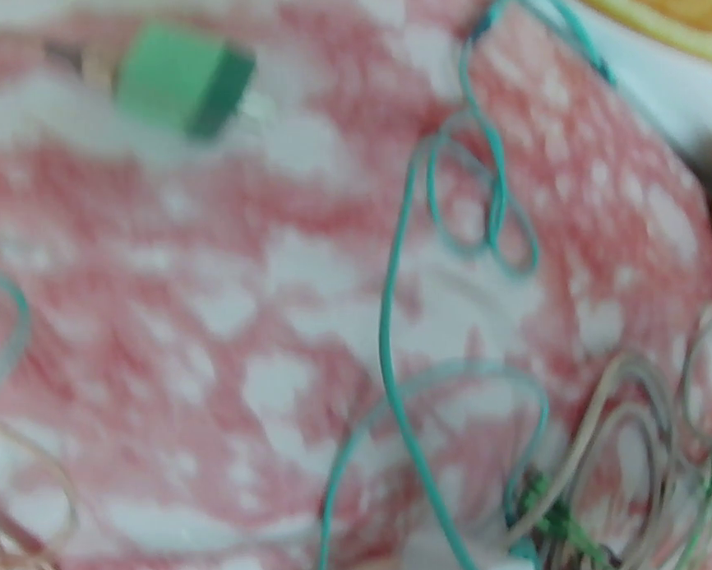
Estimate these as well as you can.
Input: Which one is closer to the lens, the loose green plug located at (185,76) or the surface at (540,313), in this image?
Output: loose green plug located at (185,76)
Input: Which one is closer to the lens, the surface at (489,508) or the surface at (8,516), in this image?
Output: surface at (8,516)
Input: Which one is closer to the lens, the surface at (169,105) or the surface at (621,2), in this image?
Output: surface at (169,105)
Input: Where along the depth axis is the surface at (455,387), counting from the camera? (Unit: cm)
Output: 26.8
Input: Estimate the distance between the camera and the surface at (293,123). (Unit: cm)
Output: 23.4
